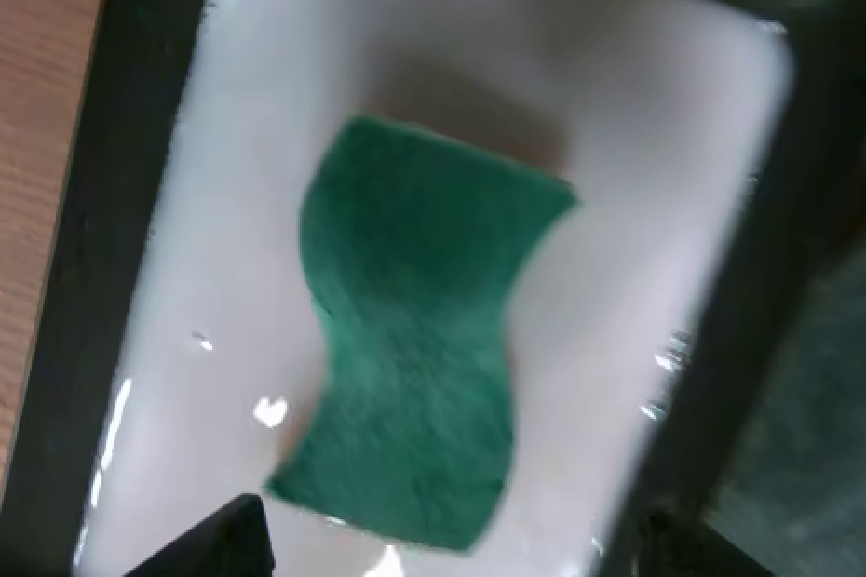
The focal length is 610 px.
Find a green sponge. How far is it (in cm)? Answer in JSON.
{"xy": [412, 352], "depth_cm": 16.9}
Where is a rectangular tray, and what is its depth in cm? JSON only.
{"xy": [60, 352], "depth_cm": 15.7}
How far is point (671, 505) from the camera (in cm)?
19.2
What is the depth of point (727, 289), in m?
0.189
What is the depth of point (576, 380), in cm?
20.0
